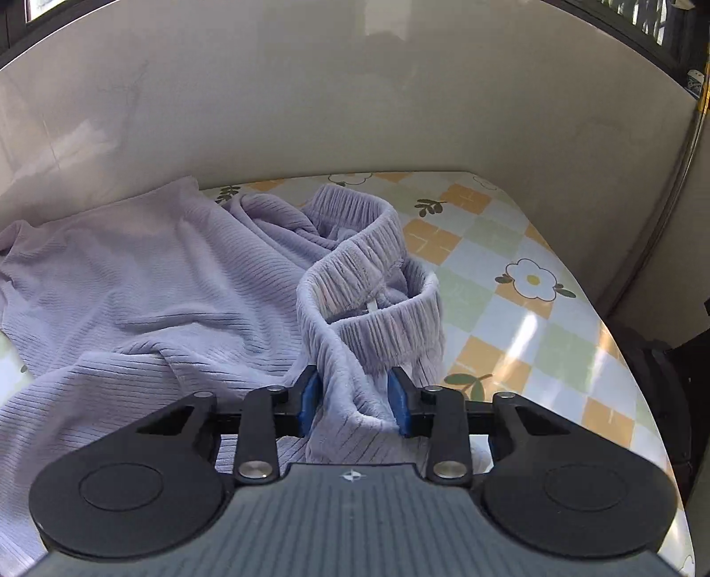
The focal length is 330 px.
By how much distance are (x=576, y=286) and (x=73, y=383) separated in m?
0.404

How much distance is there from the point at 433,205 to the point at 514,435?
319mm

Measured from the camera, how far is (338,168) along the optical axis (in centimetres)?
41.3

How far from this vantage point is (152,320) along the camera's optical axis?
20.9cm

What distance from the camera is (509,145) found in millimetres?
407

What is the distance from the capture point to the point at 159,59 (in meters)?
0.260

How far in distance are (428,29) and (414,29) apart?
0.055 feet

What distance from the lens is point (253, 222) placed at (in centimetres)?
28.3

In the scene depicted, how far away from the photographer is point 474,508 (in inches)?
1.74

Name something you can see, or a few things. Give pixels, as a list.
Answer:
- waistband [368,284]

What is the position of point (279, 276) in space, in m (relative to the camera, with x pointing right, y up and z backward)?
(-0.048, 0.011, -0.230)

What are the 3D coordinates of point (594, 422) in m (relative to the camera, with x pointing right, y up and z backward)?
(0.171, -0.091, -0.171)

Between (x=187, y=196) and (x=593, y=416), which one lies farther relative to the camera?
(x=187, y=196)

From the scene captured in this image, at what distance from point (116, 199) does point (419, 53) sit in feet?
1.456

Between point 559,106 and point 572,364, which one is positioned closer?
point 572,364

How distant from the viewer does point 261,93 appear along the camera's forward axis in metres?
0.323

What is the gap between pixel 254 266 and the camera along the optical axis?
0.240m

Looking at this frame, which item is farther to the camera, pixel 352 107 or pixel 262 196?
pixel 352 107
